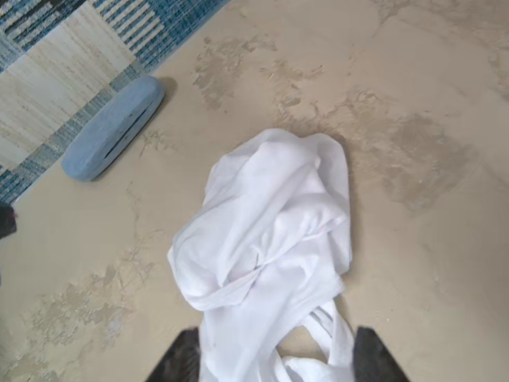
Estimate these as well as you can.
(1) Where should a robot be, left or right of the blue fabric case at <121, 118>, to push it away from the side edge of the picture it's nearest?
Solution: left
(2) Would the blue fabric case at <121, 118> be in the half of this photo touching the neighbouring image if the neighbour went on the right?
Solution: no
